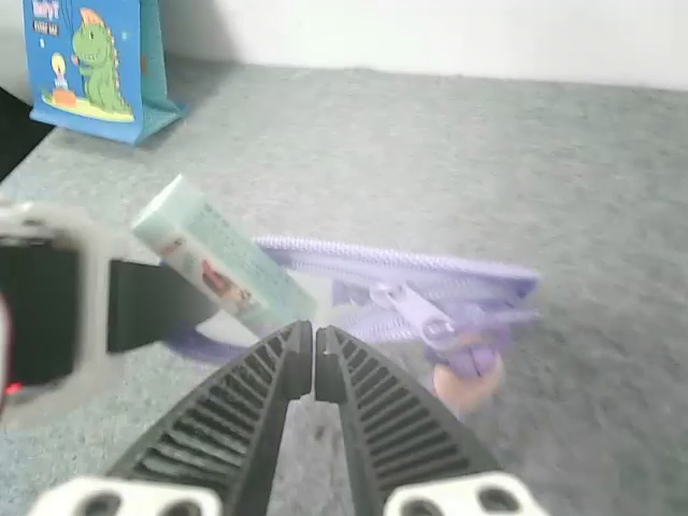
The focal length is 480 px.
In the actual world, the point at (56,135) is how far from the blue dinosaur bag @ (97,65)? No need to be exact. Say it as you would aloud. Eight inches
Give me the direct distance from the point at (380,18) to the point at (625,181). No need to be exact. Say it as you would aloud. Eleven inches
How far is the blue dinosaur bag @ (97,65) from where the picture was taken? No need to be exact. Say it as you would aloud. Twenty-one inches
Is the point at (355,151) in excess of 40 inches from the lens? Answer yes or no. No
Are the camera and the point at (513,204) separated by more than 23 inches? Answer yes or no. No
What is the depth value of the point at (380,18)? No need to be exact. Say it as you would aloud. Nineteen inches
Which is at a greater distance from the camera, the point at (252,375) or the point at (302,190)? The point at (302,190)
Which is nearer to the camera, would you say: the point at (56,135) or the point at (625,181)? The point at (625,181)
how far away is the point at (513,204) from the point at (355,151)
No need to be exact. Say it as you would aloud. Seven inches
